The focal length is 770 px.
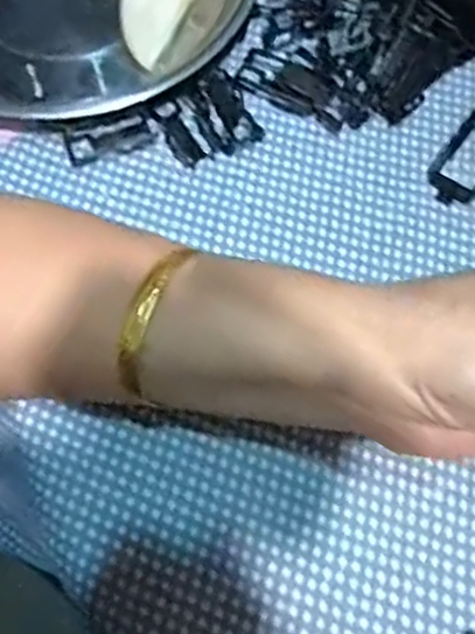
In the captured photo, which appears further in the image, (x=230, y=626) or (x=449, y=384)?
(x=230, y=626)

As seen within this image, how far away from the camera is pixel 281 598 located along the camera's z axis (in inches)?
11.06

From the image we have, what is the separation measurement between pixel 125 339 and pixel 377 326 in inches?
3.07

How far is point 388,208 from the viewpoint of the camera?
338 mm

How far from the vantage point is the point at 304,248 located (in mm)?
330

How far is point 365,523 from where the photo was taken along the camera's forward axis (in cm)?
29.2

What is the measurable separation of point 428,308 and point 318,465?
10.2 cm

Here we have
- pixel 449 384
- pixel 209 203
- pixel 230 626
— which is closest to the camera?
pixel 449 384

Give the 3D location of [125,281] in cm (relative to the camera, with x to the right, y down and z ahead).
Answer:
(-3.6, -1.1, 24.6)

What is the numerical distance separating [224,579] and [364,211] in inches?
6.31

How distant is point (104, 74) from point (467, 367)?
0.722ft

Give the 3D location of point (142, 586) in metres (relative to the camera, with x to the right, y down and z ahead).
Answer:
(-0.034, 0.095, 0.279)

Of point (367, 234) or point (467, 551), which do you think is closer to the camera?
point (467, 551)

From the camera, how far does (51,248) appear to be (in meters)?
0.255

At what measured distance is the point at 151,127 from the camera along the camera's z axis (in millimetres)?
337

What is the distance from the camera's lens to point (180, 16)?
13.86 inches

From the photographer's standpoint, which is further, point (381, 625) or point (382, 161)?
point (382, 161)

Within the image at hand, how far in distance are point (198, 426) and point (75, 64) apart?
0.177 meters

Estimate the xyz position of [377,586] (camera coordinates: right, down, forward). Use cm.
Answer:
(4.8, 9.4, 28.5)

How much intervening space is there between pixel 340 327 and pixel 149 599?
12.8 centimetres

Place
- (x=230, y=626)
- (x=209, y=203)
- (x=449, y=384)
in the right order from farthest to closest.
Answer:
(x=209, y=203)
(x=230, y=626)
(x=449, y=384)

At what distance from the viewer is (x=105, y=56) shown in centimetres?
35.0

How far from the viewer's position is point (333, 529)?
290mm
